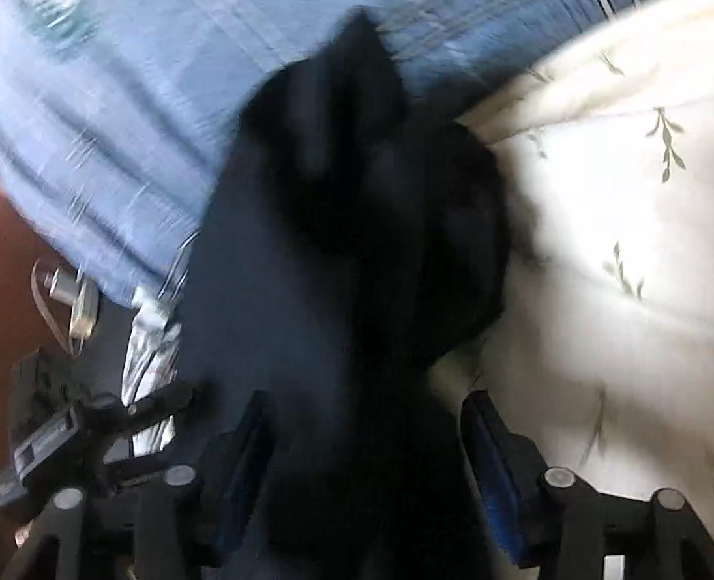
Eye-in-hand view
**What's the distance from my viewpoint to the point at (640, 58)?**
0.103 metres

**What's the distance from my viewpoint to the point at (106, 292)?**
0.574 metres

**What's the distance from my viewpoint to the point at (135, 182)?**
0.312 metres

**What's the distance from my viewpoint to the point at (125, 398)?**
0.452 metres

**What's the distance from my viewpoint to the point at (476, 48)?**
0.147 metres

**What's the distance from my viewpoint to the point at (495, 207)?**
0.145 metres

